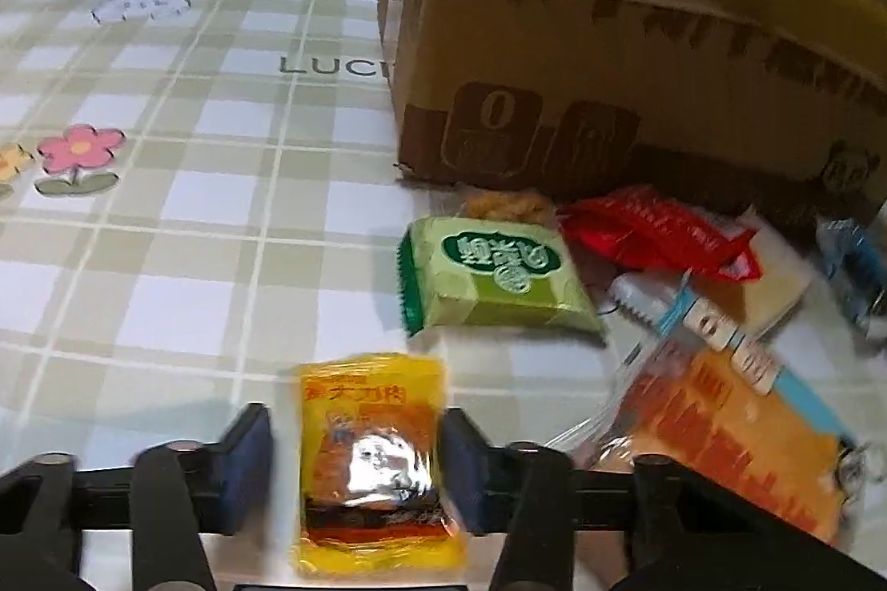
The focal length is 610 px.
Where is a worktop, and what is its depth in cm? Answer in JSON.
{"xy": [61, 251], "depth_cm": 21.1}
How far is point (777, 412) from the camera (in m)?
0.150
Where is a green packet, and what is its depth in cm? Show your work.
Pixel: (493, 283)
Endpoints: (398, 275), (578, 278)
Size in the image = sqrt((578 - 398)**2 + (278 - 275)**2) = 180 px
Physical size ~ 6.4 cm
Depth = focal length * physical size / size in the image = 610 * 6.4 / 180 = 21.7 cm
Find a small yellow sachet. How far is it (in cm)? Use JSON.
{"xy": [373, 459], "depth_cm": 14.7}
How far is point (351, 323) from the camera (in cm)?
20.3
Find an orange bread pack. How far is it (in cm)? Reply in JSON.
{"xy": [725, 443], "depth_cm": 14.5}
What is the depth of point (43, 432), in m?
0.160
